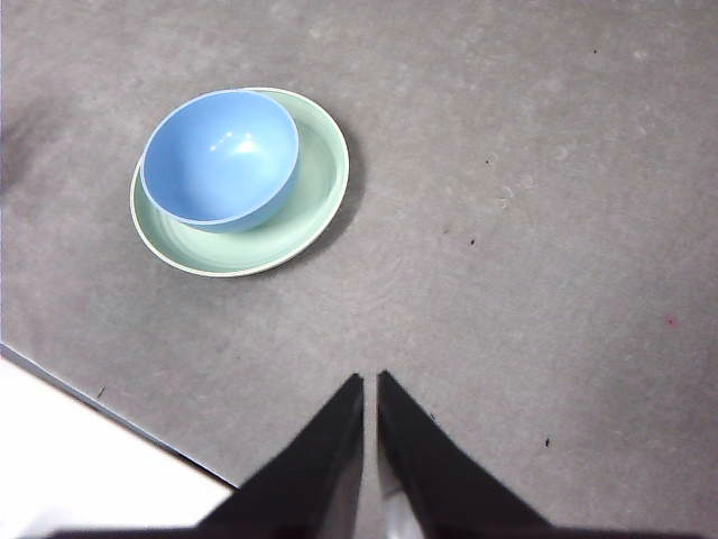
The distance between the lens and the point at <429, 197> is 45 cm.
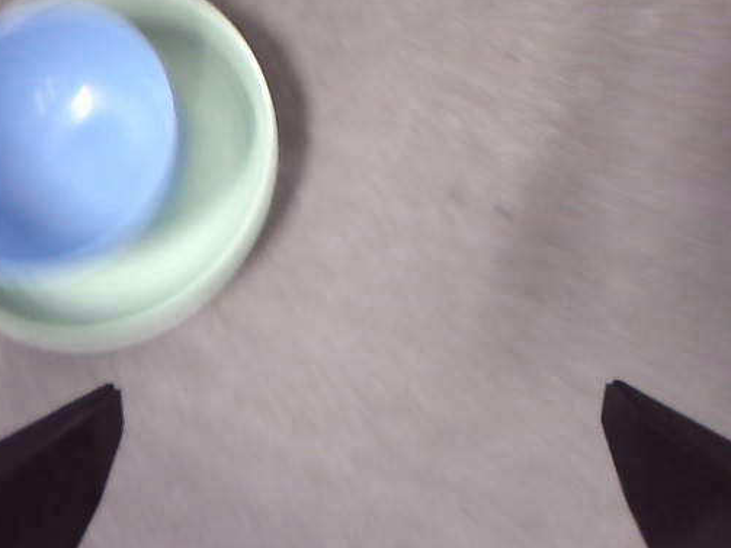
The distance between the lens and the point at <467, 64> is 34 cm.
